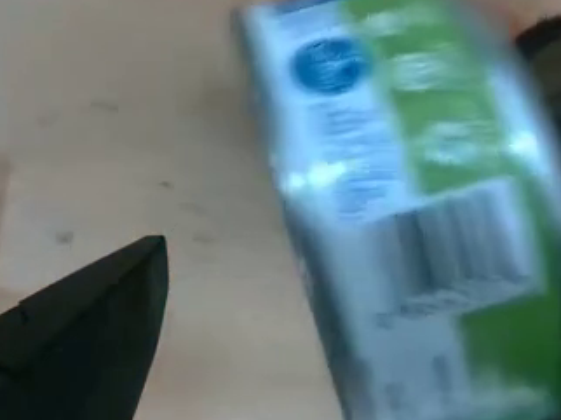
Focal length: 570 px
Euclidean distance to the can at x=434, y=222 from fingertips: 40 mm
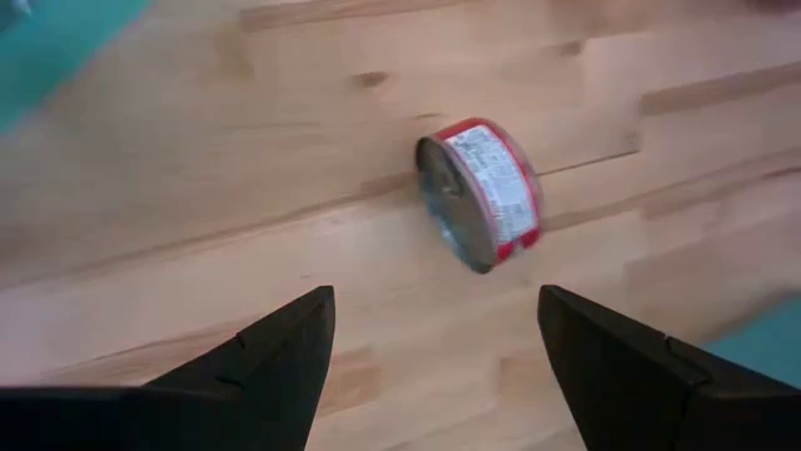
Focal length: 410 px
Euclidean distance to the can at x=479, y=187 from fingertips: 97 mm
